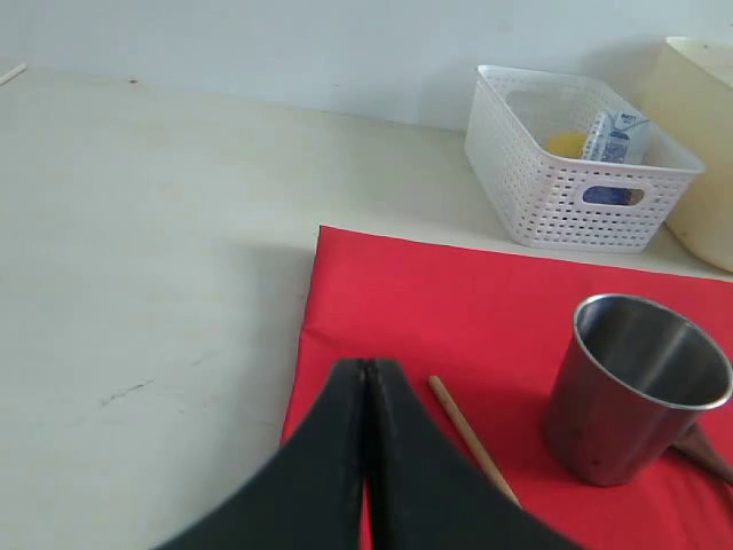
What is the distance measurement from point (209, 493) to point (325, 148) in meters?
0.39

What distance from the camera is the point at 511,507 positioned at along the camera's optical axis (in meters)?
0.07

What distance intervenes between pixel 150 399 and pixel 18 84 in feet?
1.52

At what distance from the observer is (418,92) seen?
64.9cm

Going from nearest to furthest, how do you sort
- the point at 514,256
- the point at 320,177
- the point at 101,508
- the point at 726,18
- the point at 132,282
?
1. the point at 101,508
2. the point at 132,282
3. the point at 514,256
4. the point at 320,177
5. the point at 726,18

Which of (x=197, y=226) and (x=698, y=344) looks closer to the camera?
(x=698, y=344)

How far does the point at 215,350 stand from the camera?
346 mm

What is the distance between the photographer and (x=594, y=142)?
1.642 feet

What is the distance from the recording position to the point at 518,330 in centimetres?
38.9

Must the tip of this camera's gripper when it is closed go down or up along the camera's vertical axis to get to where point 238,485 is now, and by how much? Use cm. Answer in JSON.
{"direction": "down", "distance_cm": 8.4}

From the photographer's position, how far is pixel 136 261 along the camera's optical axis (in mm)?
402

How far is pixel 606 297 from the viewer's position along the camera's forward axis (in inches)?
12.26

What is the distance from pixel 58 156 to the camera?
50.0cm

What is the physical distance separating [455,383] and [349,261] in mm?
110

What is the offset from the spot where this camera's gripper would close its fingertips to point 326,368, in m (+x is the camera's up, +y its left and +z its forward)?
(-0.038, 0.024, 0.211)

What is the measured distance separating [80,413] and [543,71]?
21.20 inches

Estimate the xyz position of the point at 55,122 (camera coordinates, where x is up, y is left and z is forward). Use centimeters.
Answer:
(12.3, 29.9, 55.1)

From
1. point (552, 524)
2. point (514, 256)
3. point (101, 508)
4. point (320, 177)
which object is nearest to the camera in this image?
point (101, 508)

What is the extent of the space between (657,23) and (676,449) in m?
0.46

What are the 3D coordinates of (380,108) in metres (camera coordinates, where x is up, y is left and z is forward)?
(0.166, -0.019, 0.662)

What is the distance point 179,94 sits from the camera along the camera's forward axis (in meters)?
0.64

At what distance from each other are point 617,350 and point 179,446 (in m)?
0.25

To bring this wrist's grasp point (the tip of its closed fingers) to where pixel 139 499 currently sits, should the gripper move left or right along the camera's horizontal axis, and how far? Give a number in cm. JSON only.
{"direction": "left", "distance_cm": 10.8}

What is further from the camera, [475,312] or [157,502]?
[475,312]

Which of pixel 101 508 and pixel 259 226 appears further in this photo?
pixel 259 226

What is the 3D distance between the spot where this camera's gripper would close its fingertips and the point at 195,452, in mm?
205

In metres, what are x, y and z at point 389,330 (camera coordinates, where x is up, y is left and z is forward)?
(-0.053, -0.016, 0.365)
